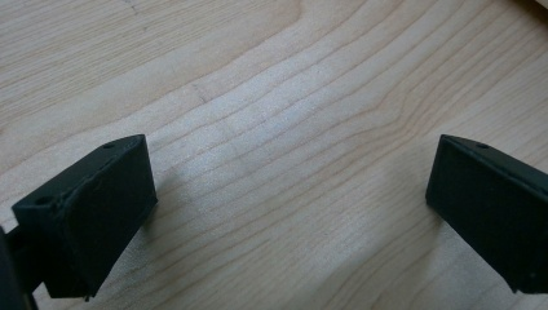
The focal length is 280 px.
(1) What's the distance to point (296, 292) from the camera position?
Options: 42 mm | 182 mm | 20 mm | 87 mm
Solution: 87 mm
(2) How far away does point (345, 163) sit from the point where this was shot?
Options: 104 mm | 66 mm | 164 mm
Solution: 104 mm
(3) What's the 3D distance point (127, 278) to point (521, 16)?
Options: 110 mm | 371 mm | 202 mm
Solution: 202 mm
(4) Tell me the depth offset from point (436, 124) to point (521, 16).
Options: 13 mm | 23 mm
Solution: 23 mm
